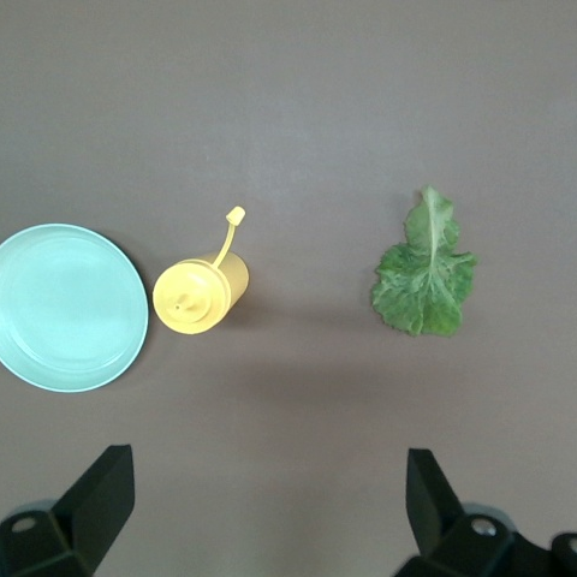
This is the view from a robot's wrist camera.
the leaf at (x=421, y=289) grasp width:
105 millimetres
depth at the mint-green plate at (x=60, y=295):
549 millimetres
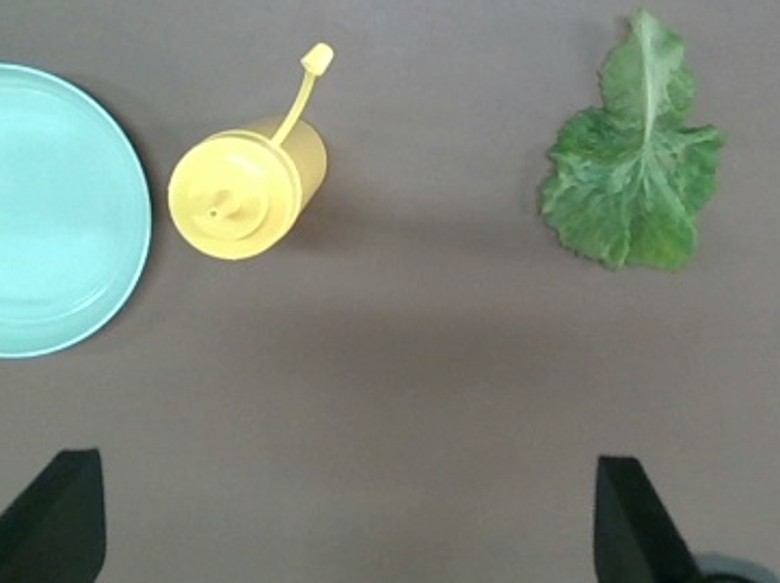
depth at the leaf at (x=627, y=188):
558 millimetres
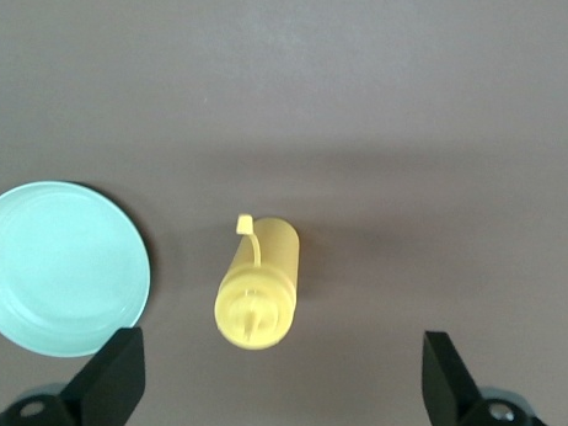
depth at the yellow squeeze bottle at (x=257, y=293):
361 millimetres
